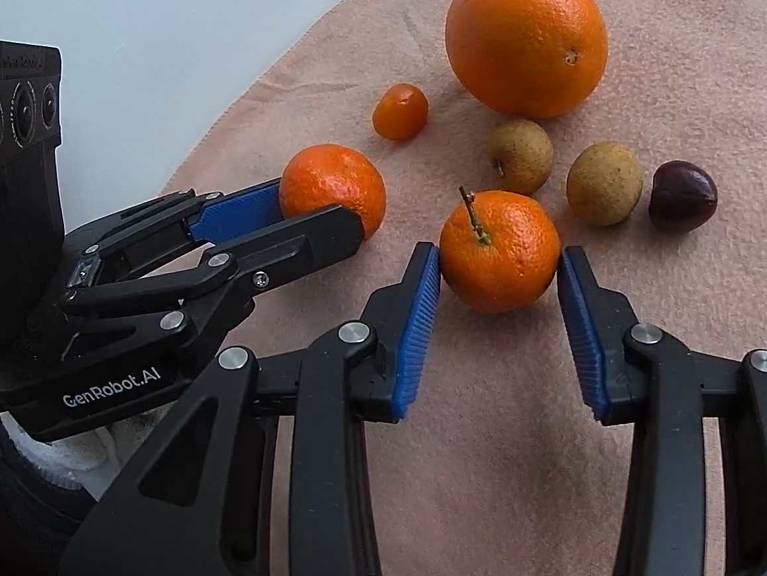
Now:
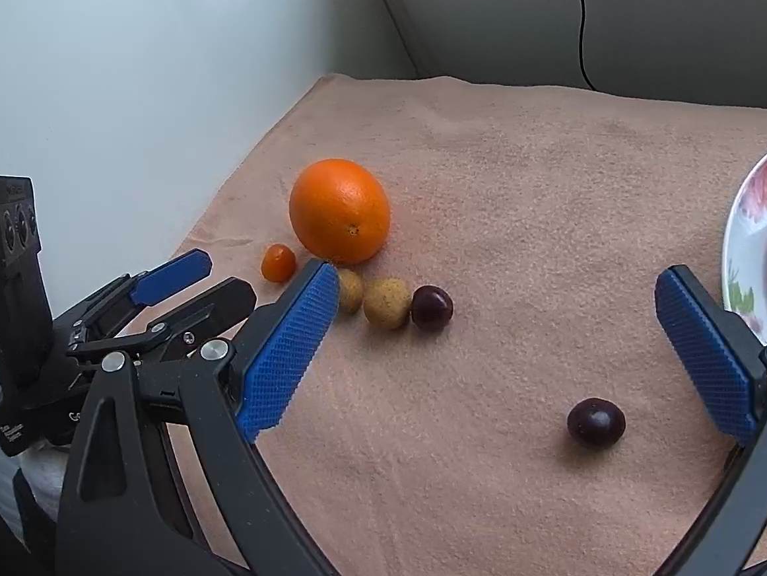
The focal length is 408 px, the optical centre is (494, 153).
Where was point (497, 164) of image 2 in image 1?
[736, 25]
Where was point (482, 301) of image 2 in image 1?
[745, 198]
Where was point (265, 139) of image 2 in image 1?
out of view
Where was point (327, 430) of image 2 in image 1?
[469, 389]
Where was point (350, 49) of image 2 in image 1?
out of view
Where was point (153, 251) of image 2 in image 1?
[211, 96]
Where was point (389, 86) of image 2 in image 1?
out of view
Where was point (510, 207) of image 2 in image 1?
[766, 78]
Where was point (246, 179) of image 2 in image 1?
[354, 14]
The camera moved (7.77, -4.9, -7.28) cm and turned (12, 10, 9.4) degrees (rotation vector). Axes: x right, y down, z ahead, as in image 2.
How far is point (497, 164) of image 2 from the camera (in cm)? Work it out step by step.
In image 1: (736, 25)
Lens distortion: too large to triangulate
Depth ≈ 27.2 cm
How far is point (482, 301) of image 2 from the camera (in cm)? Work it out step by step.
In image 1: (745, 198)
Lens distortion: too large to triangulate
Depth ≈ 20.8 cm
